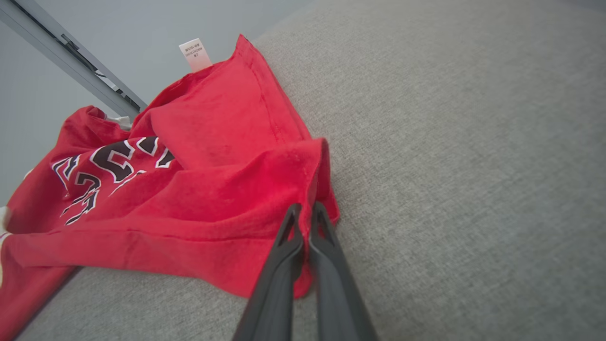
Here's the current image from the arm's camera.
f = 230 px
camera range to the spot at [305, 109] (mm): 157
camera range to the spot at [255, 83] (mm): 201
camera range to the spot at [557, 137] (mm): 90
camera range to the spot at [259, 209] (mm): 113
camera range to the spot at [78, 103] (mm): 532
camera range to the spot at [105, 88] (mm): 535
